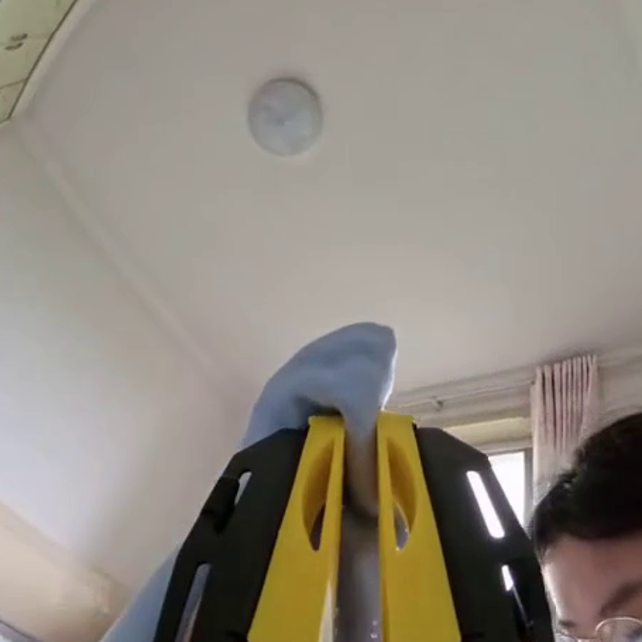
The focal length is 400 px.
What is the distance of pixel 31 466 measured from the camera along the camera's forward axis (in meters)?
2.832

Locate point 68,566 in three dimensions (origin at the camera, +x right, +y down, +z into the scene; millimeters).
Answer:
(-2321, 2014, 2662)

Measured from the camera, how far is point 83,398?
3.463 meters

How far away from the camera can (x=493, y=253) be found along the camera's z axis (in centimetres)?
311.4

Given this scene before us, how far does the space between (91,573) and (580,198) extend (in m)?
5.214

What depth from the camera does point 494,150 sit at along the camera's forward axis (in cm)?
264.5

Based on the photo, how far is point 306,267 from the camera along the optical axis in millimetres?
3679

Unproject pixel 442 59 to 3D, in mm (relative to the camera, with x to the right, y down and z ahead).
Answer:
(766, -1824, 2379)

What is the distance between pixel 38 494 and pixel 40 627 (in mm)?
1156

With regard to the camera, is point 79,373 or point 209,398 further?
point 209,398

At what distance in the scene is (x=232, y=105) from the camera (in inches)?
115.22

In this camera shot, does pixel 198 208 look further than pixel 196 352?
No

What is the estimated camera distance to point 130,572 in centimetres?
309.7

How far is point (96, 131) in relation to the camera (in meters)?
3.259

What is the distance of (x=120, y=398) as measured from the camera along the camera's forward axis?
3.796 m

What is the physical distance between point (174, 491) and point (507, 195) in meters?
4.265

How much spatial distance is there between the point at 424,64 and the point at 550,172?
47.06 inches

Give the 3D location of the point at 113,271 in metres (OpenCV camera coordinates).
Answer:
(-2.296, -0.622, 4.151)

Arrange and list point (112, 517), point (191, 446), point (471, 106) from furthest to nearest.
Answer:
point (191, 446) > point (112, 517) > point (471, 106)

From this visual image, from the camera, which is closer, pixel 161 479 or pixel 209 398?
pixel 161 479

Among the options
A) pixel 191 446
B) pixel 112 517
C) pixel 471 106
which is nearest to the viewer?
pixel 471 106

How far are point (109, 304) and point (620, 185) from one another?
482.0cm

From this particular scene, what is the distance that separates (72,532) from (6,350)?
1738 mm
